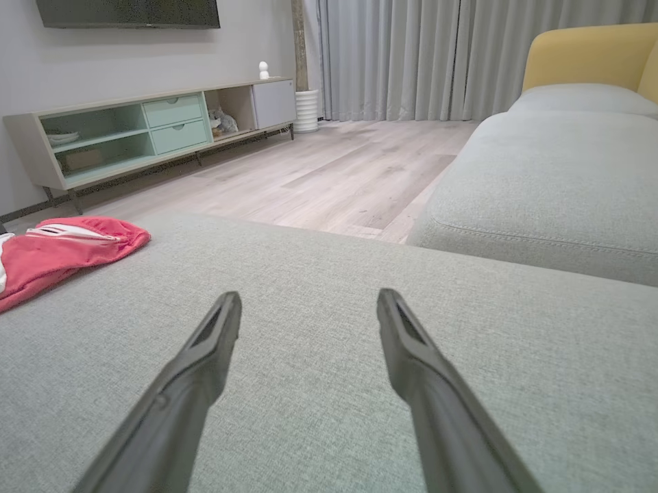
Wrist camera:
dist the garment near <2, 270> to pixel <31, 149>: 1.77 meters.
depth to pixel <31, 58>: 1.64 meters.
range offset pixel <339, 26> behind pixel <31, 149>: 1.98 meters.
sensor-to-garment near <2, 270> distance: 0.31 meters.
